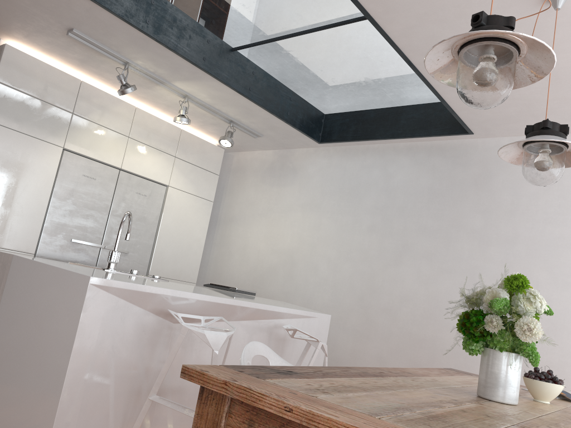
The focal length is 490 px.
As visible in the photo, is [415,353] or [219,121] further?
[219,121]

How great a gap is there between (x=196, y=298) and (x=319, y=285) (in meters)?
2.02

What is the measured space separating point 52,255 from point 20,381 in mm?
1972

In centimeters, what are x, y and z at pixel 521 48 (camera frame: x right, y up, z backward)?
(70, 49, -146)

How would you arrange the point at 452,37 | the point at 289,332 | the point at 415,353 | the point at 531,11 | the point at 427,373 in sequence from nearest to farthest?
the point at 452,37 < the point at 427,373 < the point at 531,11 < the point at 289,332 < the point at 415,353

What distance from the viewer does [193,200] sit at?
5278mm

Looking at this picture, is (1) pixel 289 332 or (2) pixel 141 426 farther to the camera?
(1) pixel 289 332

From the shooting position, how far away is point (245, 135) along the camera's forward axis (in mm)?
5169

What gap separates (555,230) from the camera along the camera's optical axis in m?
3.56

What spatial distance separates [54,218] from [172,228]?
4.00ft

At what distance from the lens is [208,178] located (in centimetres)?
543

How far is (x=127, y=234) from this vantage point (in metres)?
3.33

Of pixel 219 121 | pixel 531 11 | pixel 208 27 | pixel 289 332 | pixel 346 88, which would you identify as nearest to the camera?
pixel 531 11

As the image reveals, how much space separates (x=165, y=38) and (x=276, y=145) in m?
2.06

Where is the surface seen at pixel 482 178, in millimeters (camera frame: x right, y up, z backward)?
(1584, 290, -3984)

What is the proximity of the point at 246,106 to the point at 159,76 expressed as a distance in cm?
77

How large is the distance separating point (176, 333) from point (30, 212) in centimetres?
192

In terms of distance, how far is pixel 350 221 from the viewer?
183 inches

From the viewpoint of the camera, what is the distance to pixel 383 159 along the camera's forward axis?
4590 millimetres

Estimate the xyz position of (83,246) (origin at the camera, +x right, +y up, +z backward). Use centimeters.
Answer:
(-178, -29, -435)

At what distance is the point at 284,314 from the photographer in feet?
11.5

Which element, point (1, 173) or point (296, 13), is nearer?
point (296, 13)

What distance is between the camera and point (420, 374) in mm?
2077
